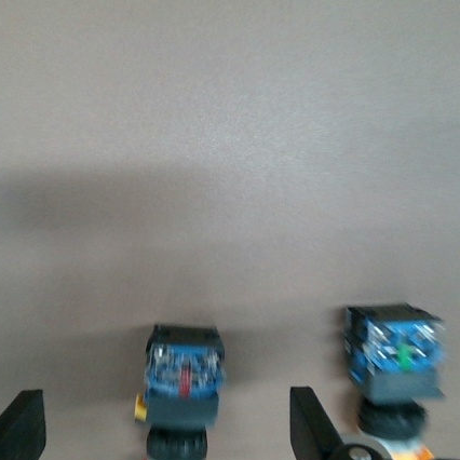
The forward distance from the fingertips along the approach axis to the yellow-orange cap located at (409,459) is 2.6 cm.
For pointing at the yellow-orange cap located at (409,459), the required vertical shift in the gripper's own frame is down.
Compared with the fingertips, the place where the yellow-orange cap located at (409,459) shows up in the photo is lower.
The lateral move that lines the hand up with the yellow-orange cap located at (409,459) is 11.3 cm to the right.
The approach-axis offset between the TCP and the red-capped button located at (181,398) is 2.0 cm.
